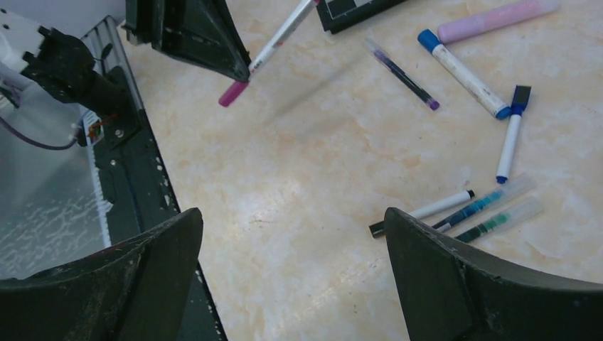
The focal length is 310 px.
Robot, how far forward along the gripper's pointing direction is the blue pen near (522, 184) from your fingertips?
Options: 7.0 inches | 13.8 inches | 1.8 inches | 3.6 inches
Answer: 3.6 inches
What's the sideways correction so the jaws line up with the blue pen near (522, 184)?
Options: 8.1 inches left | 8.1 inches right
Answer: 8.1 inches right
